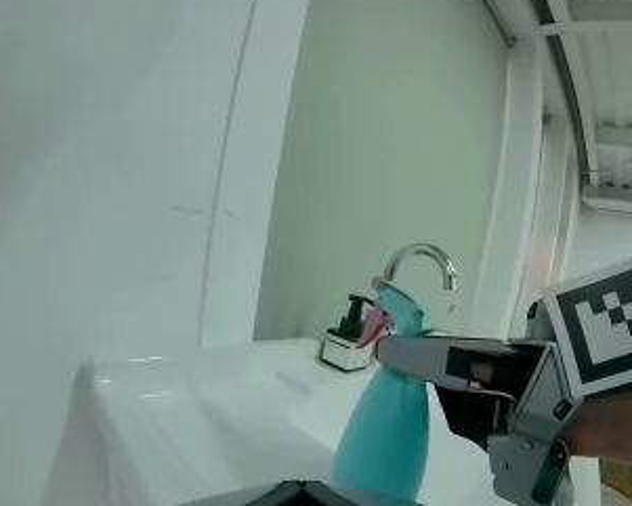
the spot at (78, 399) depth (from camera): 12.3 in
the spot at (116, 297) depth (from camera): 13.9 in
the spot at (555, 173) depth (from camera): 97.9 in
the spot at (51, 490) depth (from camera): 10.7 in
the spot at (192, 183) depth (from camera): 16.3 in
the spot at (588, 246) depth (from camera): 149.2 in
